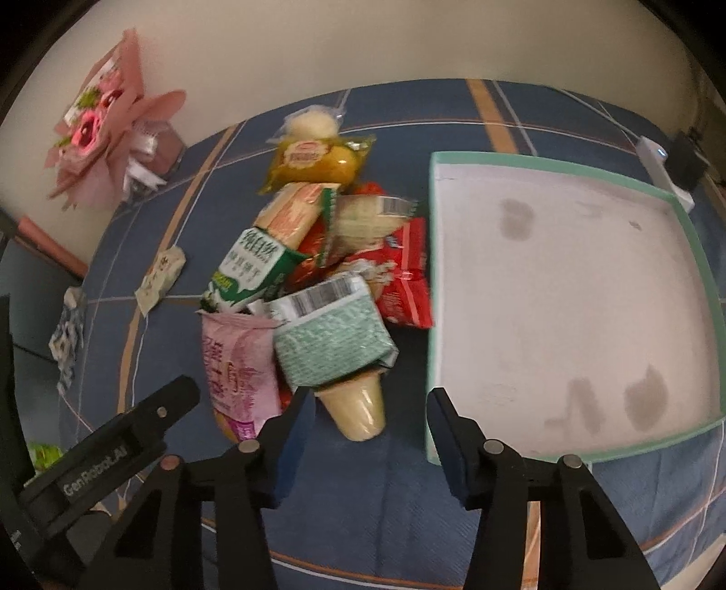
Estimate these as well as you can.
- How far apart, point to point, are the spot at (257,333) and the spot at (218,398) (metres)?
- 0.053m
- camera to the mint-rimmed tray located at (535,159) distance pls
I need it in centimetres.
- 18.0cm
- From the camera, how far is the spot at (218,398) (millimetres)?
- 145mm
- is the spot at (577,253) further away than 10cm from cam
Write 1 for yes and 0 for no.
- 1
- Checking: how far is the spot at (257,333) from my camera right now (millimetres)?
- 135mm
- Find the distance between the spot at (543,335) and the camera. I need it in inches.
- 6.3in
